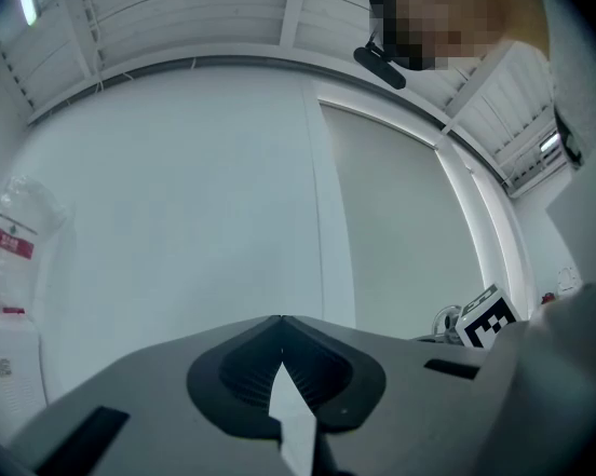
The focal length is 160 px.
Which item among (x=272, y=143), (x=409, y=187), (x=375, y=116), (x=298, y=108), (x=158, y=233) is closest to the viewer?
(x=158, y=233)

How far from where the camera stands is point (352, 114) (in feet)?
3.98

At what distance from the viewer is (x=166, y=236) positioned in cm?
36.7

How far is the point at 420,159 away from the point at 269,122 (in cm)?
143.1

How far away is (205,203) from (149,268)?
240mm

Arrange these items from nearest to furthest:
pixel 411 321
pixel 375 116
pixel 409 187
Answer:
pixel 411 321, pixel 409 187, pixel 375 116

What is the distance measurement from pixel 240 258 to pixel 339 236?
0.963ft

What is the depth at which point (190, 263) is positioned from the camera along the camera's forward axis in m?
0.36

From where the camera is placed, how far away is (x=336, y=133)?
1.02m

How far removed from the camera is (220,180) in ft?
1.53

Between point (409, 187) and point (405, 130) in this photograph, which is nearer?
point (409, 187)

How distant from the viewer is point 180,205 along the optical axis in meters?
0.41

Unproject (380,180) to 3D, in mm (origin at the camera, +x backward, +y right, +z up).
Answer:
(-937, 521, 356)

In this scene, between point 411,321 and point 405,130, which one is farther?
point 405,130

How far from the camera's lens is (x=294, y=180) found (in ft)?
1.73

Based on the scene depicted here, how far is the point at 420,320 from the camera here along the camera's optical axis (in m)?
0.67

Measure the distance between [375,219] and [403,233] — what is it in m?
0.20

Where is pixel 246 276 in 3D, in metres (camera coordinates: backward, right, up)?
(-0.386, -0.127, -0.097)

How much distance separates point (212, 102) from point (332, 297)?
103.9cm

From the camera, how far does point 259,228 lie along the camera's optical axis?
17.29 inches

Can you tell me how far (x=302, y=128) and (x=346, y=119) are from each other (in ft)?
2.58

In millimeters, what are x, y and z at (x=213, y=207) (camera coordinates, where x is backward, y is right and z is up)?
(-429, -244, 88)

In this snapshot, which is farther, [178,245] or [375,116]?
[375,116]
